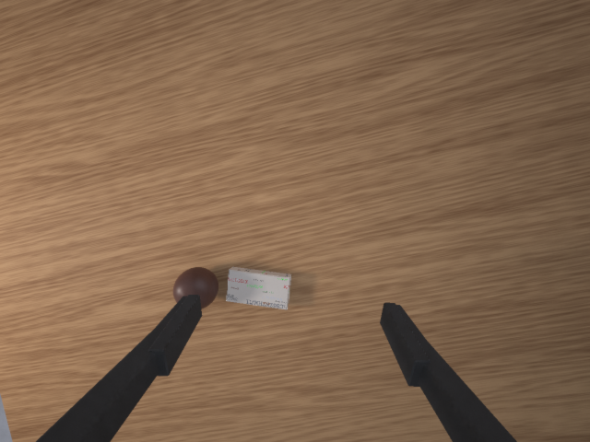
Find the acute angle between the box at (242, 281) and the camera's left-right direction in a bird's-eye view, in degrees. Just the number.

6

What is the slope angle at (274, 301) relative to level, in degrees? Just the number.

0

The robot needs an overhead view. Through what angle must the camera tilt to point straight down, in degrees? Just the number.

6

